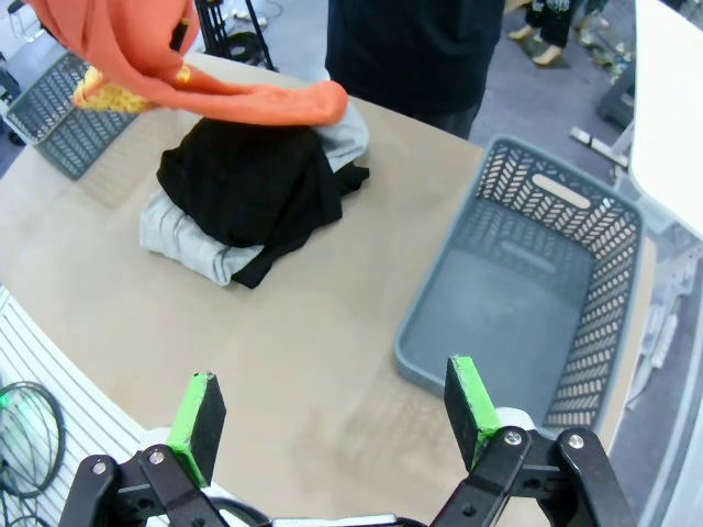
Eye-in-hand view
Operator: Camera-to-spot at column 442, row 133 range?
Options: 60.2 cm | 103.3 cm
Robot: 60.2 cm
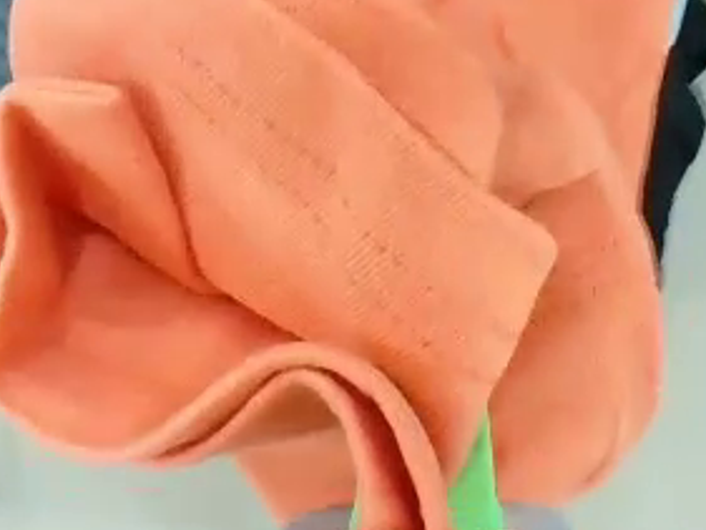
Operator: Camera-to-spot at column 677, row 335 range?
Options: 323.4 cm | 182.0 cm | 57.6 cm | 102.4 cm
Robot: 57.6 cm
